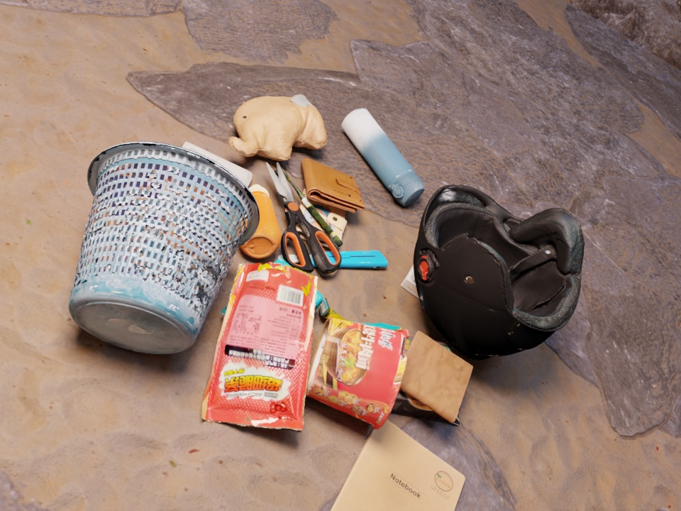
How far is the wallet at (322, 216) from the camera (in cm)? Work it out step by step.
Edge pixels: (298, 192), (342, 240)
Actual size parallel to the image plane: about 11.2 cm
Size in the image = sqrt((342 - 298)^2 + (240 - 192)^2) = 65 px
Focal length: about 650 px
Depth = focal length * actual size / size in the image = 650 * 11.2 / 65 = 112.0 cm
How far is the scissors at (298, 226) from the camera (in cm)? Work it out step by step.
Edge pixels: (266, 165), (338, 268)
Actual size parallel to the image plane: about 20.7 cm
Size in the image = sqrt((338 - 266)^2 + (268 - 165)^2) = 126 px
Depth = focal length * actual size / size in the image = 650 * 20.7 / 126 = 106.8 cm
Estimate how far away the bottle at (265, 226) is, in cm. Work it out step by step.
Edge pixels: (265, 189), (255, 260)
Actual size parallel to the image plane: about 11.3 cm
Size in the image = sqrt((265 - 255)^2 + (260 - 189)^2) = 72 px
Depth = focal length * actual size / size in the image = 650 * 11.3 / 72 = 102.0 cm
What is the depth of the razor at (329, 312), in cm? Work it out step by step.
Edge pixels: (316, 298), (399, 329)
Actual size parallel to the image plane: about 13.5 cm
Size in the image = sqrt((399 - 316)^2 + (329 - 298)^2) = 89 px
Depth = focal length * actual size / size in the image = 650 * 13.5 / 89 = 98.6 cm
